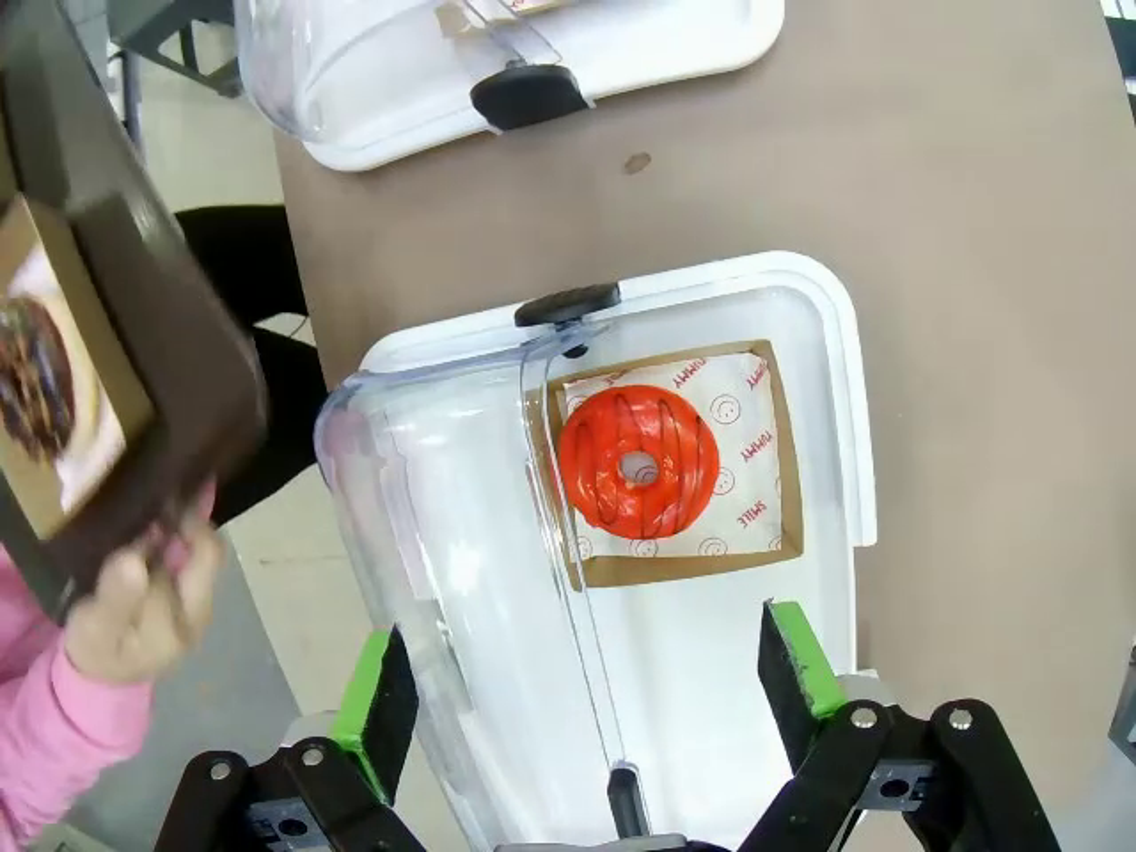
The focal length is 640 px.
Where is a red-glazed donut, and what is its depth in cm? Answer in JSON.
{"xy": [636, 418], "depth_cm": 35.8}
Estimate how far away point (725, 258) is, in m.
0.36
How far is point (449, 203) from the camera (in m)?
0.38
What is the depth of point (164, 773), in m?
2.16
